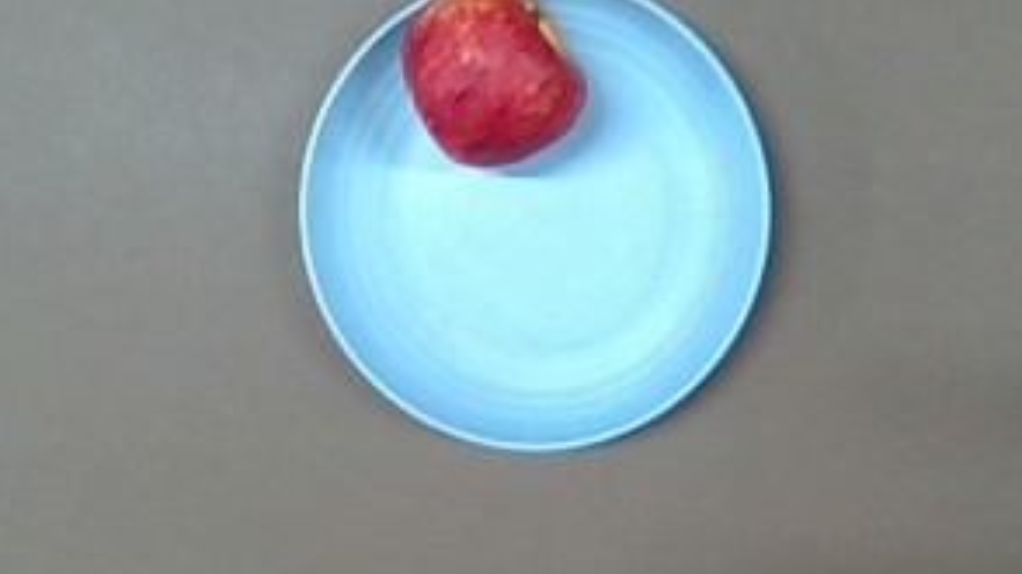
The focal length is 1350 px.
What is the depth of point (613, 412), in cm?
58.3
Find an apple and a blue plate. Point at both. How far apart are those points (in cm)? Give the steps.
Apple: at (498, 85), depth ≈ 50.9 cm
Blue plate: at (537, 304), depth ≈ 58.5 cm
Gap across the image ≈ 7.5 cm
Depth gap = 58.5 - 50.9 = 7.6 cm
Total distance = sqrt(gap across the image^2 + depth gap^2) = sqrt(7.5^2 + 7.6^2) = 10.7 cm
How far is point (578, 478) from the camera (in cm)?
60.3
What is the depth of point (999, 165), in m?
0.57
